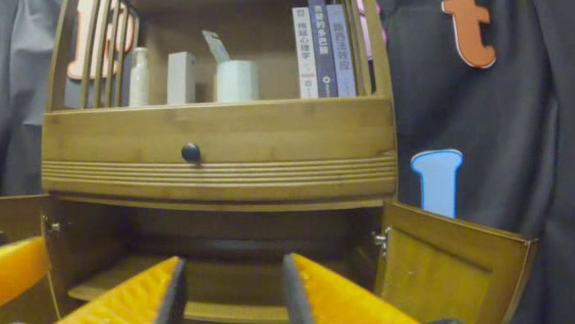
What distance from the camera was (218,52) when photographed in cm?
58.1

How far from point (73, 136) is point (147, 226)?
1.315 ft

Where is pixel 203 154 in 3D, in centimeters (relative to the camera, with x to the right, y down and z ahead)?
(-10.3, -1.0, 39.1)

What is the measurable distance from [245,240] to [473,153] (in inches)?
24.47

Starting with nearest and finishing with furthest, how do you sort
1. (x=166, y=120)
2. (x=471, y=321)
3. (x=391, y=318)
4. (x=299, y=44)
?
(x=391, y=318), (x=471, y=321), (x=166, y=120), (x=299, y=44)

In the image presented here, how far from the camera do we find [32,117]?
643 mm

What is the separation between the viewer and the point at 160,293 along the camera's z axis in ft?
0.363

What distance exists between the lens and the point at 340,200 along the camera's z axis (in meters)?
0.411

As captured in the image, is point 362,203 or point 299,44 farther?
point 299,44

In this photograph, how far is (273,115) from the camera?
394 mm

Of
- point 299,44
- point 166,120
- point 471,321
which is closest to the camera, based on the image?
point 471,321

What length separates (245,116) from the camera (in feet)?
1.286

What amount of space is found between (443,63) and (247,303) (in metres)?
0.785

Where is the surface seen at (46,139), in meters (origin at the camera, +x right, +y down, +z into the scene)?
(-0.354, -0.029, 0.389)

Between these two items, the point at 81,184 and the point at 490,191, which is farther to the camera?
the point at 490,191

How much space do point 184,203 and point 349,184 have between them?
210 mm

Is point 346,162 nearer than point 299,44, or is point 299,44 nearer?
point 346,162

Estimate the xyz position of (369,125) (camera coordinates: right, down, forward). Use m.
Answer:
(0.104, -0.049, 0.399)

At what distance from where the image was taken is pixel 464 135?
76.9 centimetres

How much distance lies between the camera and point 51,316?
0.373m

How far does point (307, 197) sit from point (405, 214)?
0.394ft

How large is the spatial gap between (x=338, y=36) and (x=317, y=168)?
0.341 metres

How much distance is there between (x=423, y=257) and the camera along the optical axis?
0.312 m
